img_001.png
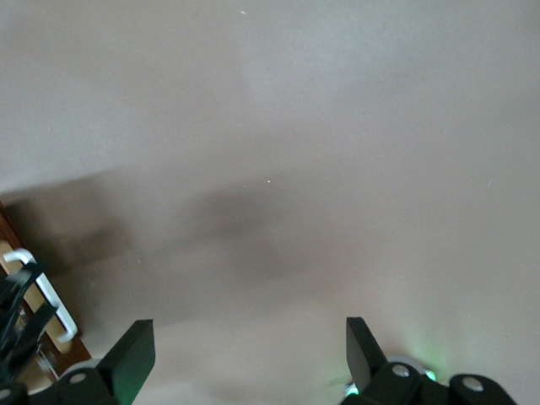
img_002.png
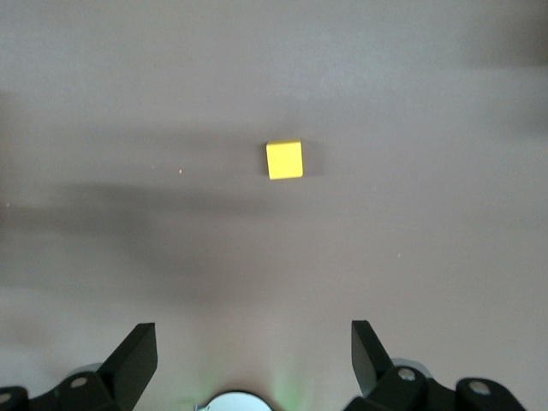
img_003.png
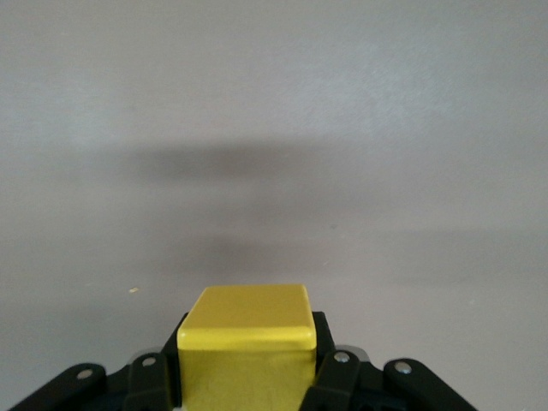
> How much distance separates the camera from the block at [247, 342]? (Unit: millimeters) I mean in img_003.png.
About 118 mm.
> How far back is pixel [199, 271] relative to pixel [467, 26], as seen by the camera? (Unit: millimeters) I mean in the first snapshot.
About 165 mm.
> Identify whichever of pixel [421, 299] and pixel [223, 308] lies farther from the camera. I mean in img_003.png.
Pixel [421, 299].
